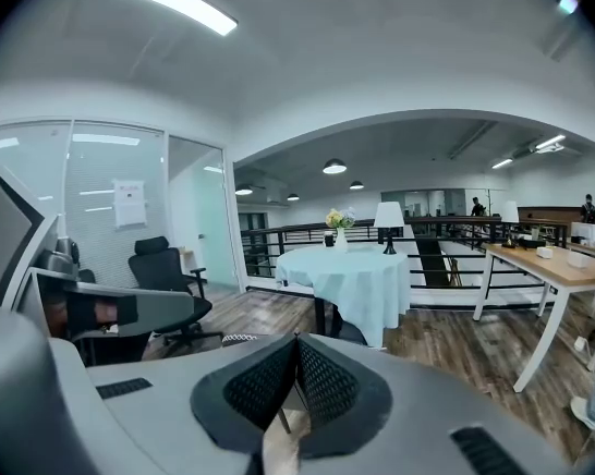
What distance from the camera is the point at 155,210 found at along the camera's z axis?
4.861ft

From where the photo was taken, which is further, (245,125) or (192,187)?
(192,187)

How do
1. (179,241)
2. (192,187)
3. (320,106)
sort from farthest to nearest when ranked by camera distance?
(179,241) → (192,187) → (320,106)

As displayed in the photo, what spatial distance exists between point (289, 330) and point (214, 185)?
2.418 meters

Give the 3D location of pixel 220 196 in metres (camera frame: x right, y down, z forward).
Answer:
(-1.207, -0.658, 2.447)

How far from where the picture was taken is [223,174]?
7.762ft

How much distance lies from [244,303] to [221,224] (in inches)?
50.48

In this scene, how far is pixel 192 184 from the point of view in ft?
9.107

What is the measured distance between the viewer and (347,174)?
5506 mm

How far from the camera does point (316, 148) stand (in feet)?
15.344

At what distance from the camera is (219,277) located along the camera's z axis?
2.719m

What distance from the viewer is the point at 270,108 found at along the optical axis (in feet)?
6.926

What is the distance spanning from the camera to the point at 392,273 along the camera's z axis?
2.694 feet

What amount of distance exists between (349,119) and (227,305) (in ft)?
9.325

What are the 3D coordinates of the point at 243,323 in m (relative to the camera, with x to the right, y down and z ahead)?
(-0.610, 0.951, 1.650)

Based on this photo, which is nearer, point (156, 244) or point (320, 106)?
point (156, 244)

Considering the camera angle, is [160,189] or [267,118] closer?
[160,189]

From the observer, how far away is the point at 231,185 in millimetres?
2454

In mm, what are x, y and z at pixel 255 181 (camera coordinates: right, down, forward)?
(-1403, -1898, 5350)

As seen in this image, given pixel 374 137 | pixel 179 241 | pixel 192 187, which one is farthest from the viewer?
pixel 374 137

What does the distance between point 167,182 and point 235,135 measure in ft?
4.729

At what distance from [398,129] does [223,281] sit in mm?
5319

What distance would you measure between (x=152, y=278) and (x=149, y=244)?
0.342 metres
